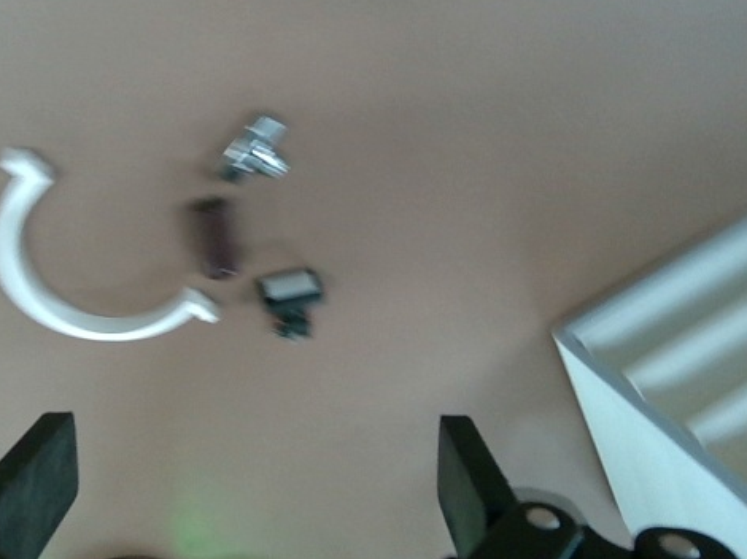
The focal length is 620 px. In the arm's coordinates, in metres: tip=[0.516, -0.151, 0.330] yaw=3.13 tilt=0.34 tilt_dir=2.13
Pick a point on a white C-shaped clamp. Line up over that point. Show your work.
White C-shaped clamp: pixel (30, 172)
Spot straight below the gripper: (198, 145)
Gap right in the image ~ -0.118 m
Gap up in the image ~ -0.004 m
Image right, in the arm's axes = (cos(yaw), sin(yaw)) = (cos(3.13), sin(3.13)) = (-1.000, 0.012)
Image up, in the arm's axes = (-sin(yaw), cos(yaw)) = (-0.012, -1.000)
Move = gap right * image right + gap up * image up = -0.118 * (-1.000, 0.012) + (-0.004) * (-0.012, -1.000) = (0.118, 0.003) m
Target = tip + move = (0.516, -0.151) + (0.118, 0.003) = (0.634, -0.148) m
Length of the move = sqrt(0.118**2 + 0.003**2) = 0.118 m
Already lined up (within 0.02 m)? 0.118 >= 0.02, so no
